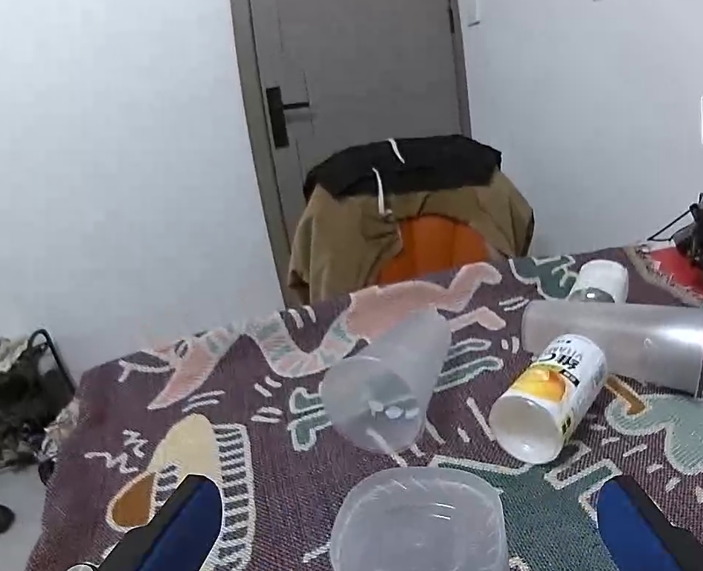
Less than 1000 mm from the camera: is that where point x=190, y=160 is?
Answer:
No
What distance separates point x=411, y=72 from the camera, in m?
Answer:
1.701
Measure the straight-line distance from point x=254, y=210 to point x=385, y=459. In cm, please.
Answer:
149.6
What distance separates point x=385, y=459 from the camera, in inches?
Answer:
13.8
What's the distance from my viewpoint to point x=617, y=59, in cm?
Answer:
94.3
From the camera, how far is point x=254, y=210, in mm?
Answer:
1725
